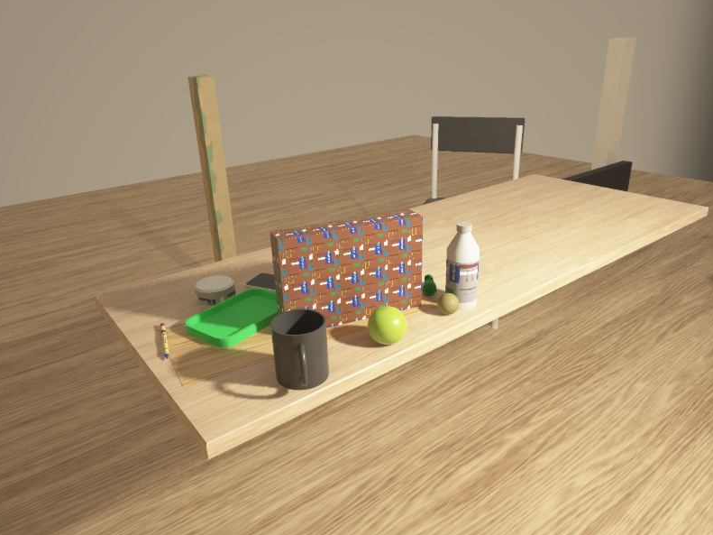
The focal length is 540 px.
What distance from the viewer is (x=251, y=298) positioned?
3.812ft

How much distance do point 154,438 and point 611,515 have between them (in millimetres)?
1398

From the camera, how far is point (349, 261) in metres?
1.00

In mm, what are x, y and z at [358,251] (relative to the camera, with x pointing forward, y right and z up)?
(1003, 3, 30)

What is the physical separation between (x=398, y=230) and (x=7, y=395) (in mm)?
1811

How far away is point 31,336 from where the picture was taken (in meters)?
2.44

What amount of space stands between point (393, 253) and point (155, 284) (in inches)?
23.19

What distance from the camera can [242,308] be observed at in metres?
1.12

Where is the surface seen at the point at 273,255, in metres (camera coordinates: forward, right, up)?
(0.985, -0.153, 0.022)

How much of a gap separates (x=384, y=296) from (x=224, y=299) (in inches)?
13.72

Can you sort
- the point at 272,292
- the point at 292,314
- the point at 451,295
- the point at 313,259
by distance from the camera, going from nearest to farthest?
the point at 292,314 < the point at 313,259 < the point at 451,295 < the point at 272,292

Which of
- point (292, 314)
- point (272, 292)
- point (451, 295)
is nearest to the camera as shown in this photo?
point (292, 314)

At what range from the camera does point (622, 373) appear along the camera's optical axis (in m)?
2.02

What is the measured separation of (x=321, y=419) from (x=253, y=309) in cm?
85.1

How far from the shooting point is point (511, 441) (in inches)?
67.29

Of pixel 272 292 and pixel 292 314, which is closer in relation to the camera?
pixel 292 314

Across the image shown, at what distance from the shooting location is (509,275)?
48.64 inches

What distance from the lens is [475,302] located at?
3.609 feet

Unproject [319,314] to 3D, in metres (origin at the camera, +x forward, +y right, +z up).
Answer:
(0.882, -0.061, -0.077)

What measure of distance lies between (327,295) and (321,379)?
19.3 centimetres

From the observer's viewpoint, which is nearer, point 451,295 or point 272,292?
point 451,295

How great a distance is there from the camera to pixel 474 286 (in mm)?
1078
